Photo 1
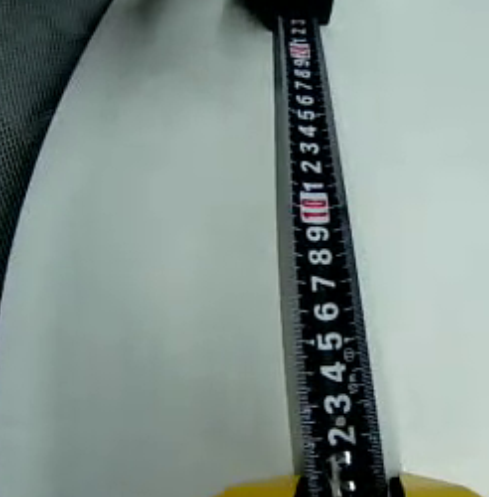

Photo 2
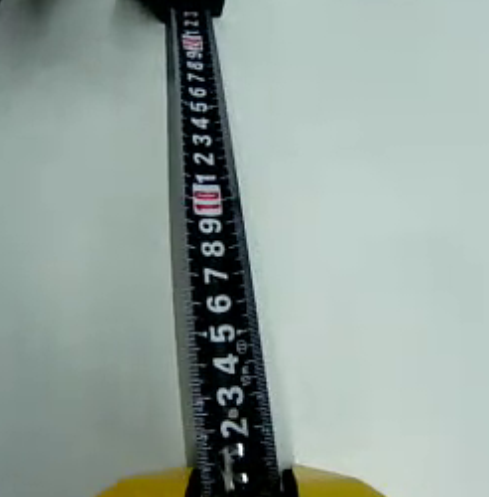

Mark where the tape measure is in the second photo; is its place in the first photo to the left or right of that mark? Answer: right
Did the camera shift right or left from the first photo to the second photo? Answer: right
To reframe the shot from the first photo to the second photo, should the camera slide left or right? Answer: right
